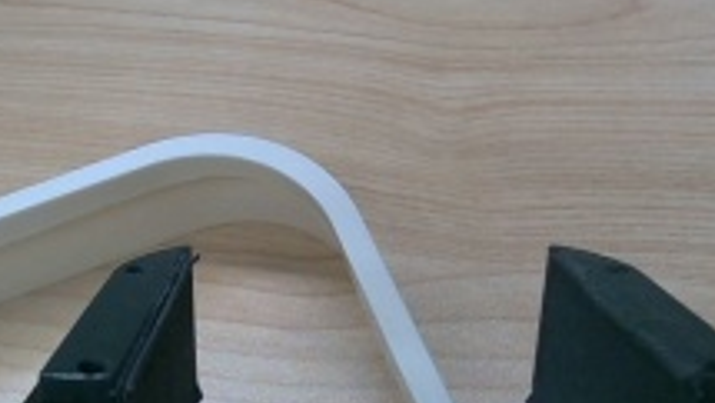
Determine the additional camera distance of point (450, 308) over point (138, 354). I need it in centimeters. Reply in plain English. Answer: The gap is 9 cm.
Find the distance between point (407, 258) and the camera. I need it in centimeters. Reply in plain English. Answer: 17 cm or so.
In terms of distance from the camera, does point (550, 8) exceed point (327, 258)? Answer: Yes.
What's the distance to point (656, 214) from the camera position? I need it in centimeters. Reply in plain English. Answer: It's about 17 cm away.
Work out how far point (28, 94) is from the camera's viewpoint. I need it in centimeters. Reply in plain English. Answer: The depth is 22 cm.
